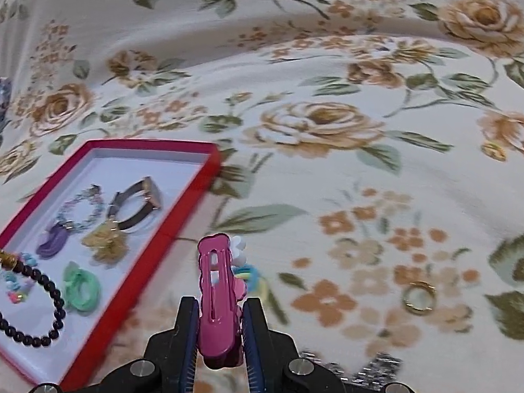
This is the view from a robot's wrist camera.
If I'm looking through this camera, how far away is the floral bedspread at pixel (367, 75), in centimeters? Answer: 38.5 cm
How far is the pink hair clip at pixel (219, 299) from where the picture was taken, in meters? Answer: 0.120 m
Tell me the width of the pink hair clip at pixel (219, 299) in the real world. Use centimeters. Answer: 1.6 cm
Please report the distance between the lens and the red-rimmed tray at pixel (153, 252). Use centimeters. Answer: 26.2 cm
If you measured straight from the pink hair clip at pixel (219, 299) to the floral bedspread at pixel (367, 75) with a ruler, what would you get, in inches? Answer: 16.4 in
